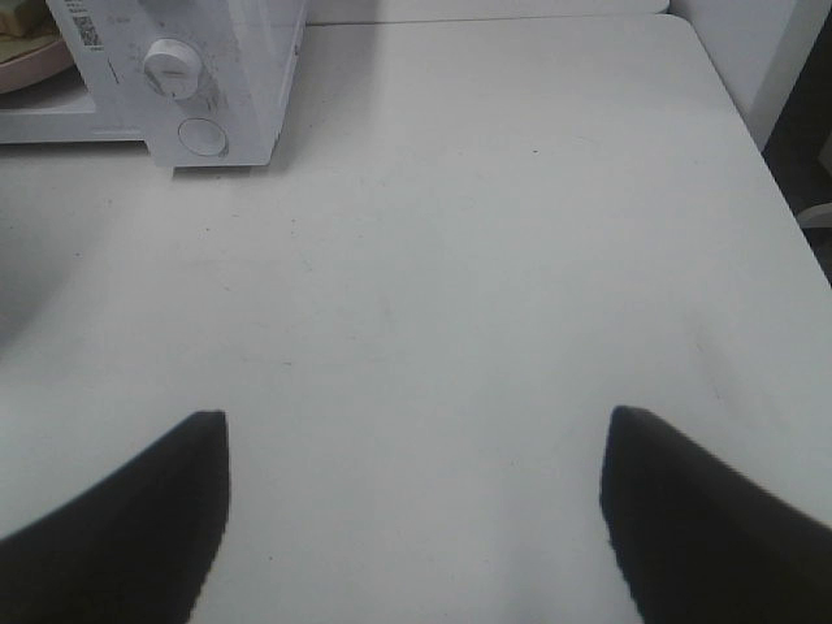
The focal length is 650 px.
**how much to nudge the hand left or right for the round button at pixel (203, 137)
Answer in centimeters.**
Left 15.4 centimeters.

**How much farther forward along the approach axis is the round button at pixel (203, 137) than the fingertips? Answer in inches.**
16.1 inches.

